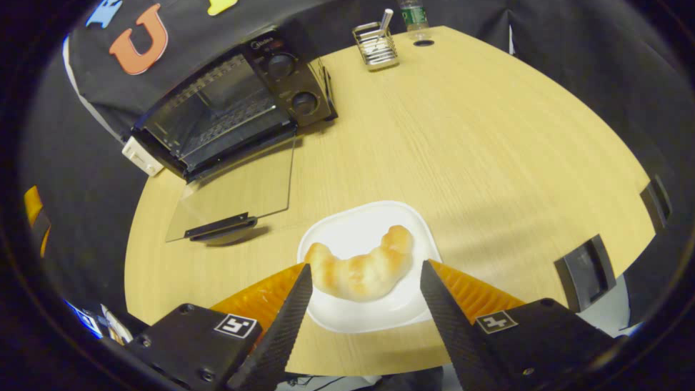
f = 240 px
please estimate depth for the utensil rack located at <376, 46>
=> 384 millimetres.
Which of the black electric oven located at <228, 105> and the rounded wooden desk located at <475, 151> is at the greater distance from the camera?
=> The black electric oven.
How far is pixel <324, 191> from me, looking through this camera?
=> 277 millimetres.
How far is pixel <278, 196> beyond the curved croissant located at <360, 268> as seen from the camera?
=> 114 millimetres.
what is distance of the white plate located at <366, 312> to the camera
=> 179 millimetres.
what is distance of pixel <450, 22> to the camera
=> 553 millimetres.
